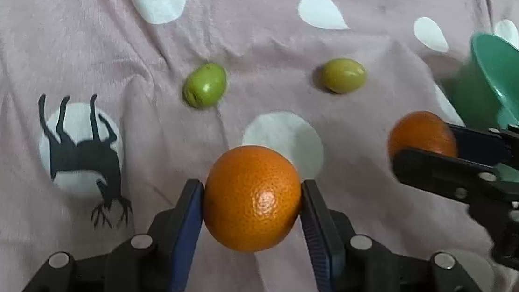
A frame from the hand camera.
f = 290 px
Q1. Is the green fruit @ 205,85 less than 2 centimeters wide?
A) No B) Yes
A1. A) No

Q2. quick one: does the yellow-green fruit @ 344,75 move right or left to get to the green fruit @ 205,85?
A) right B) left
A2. B) left

